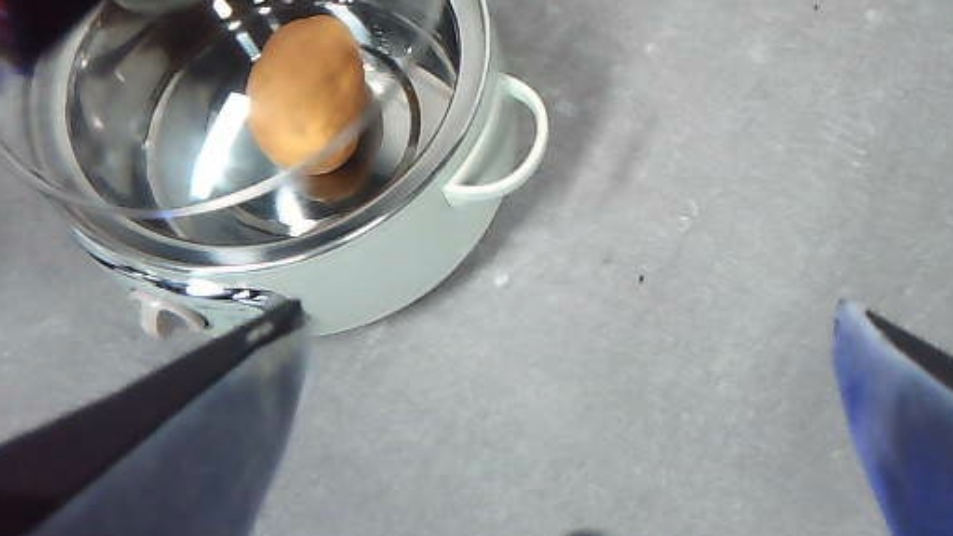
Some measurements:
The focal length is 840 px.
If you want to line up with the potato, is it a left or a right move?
left
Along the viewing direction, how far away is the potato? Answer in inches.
about 17.7 inches
